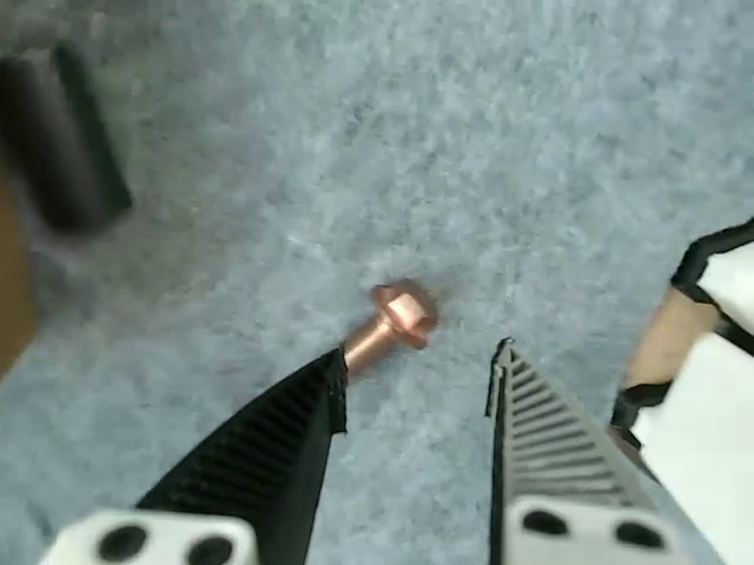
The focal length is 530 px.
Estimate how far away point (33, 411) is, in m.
0.15
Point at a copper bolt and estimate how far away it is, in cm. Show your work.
Pixel: (404, 318)
Opposite edges: (372, 290), (394, 345)
Apparent size = √((394 − 372)² + (345 − 290)²) = 59 px
Real size ≈ 1.6 cm
Distance from the camera = focal length × real size ÷ apparent size = 530 × 1.6 ÷ 59 = 14.4 cm
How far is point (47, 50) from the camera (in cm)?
10.2
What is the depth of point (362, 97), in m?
0.12
